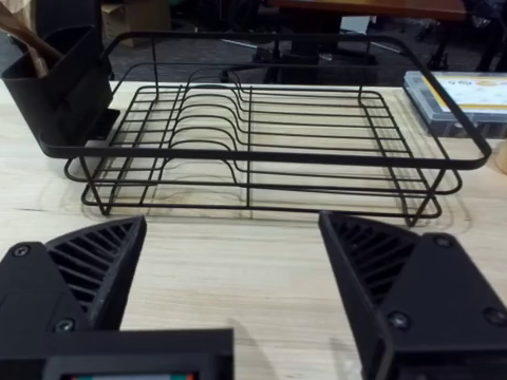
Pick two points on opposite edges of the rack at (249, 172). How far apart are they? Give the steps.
True span ≈ 44.2 cm
Opposite edges: (26, 118), (479, 134)
Span in the image = √((479 - 26)² + (134 - 118)²) = 453 px
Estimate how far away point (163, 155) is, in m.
0.333
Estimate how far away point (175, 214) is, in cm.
40.9
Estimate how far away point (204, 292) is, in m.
0.335
